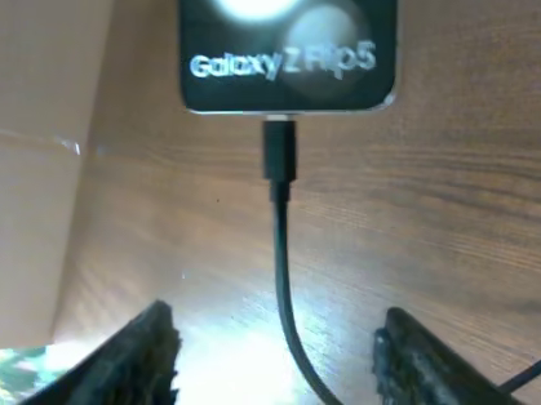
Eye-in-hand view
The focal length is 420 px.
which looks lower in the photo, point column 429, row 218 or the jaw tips the jaw tips
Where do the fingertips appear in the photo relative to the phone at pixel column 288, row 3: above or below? below
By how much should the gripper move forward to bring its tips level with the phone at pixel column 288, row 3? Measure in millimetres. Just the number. 54
